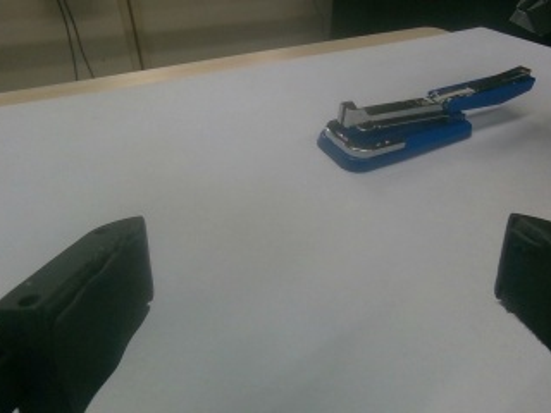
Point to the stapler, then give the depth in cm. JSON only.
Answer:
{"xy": [410, 124], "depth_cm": 29.5}

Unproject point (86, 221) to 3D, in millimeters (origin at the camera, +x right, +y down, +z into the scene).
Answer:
(-116, 9, 234)

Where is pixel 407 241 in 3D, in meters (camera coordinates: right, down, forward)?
(0.080, 0.021, 0.223)

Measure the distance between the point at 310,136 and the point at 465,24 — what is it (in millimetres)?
828

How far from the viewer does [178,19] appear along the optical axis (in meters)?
1.40

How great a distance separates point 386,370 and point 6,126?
34.8cm

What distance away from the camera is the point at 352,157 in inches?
10.78

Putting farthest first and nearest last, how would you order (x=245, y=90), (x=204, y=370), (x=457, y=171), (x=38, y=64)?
(x=38, y=64), (x=245, y=90), (x=457, y=171), (x=204, y=370)

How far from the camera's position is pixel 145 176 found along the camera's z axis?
270 millimetres

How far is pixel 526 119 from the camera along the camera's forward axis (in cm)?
35.0

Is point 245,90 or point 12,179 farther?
point 245,90

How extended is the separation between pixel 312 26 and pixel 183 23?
580mm

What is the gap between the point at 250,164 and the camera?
11.15 inches

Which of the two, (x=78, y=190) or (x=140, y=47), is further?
(x=140, y=47)

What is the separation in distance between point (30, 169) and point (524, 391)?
1.065 feet

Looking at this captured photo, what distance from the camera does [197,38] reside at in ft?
4.83

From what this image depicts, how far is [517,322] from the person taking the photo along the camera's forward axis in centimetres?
18.0

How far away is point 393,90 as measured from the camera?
0.39 m
